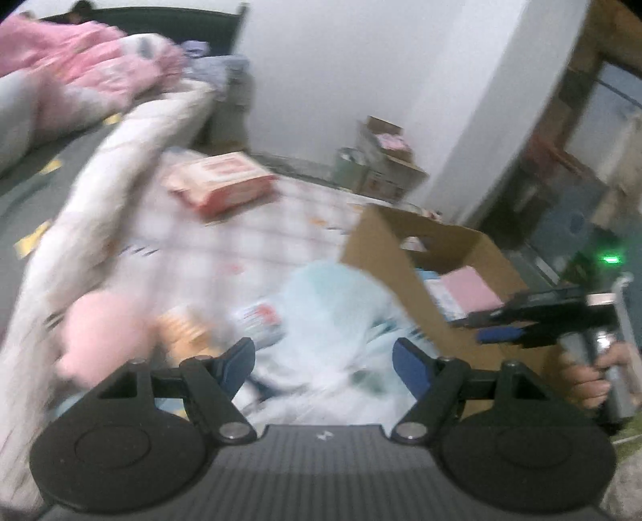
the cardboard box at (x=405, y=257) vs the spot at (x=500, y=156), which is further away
the spot at (x=500, y=156)
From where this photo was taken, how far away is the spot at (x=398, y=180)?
179.9 centimeters
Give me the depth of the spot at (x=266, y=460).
5.0 centimeters
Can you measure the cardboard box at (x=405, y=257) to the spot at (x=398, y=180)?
161.7 centimeters
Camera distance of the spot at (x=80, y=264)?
23.8 centimeters
